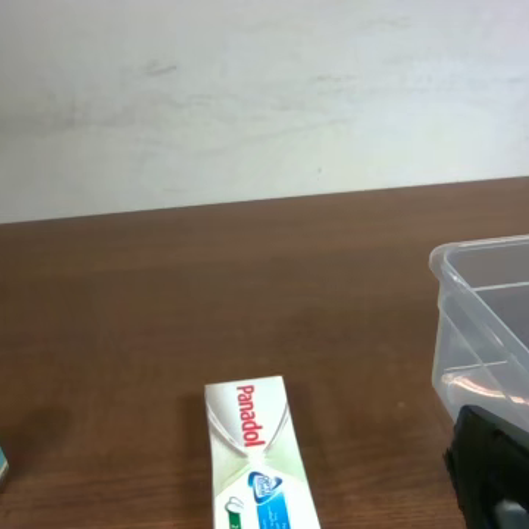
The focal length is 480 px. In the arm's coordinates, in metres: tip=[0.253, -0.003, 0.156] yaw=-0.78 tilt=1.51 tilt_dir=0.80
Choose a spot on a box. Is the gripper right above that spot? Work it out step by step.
Box: pixel (260, 482)
Going straight down, the gripper lands: below the picture
Offset right in the picture ≈ 0.009 m
Offset up in the picture ≈ 0.088 m
Picture right, in the arm's axes = (cos(yaw), sin(yaw)) = (cos(-0.78), sin(-0.78)) = (0.711, -0.703)
Picture up, in the arm's axes = (-sin(yaw), cos(yaw)) = (0.703, 0.711)
Move = offset right * picture right + offset up * picture up = 0.009 * (0.711, -0.703) + 0.088 * (0.703, 0.711) = (0.068, 0.056) m
Goal = tip + move = (0.253, -0.003) + (0.068, 0.056) = (0.321, 0.053) m
Length of the move = sqrt(0.068^2 + 0.056^2) = 0.088 m
Lined up (within 0.02 m)? 0.088 >= 0.02, so no
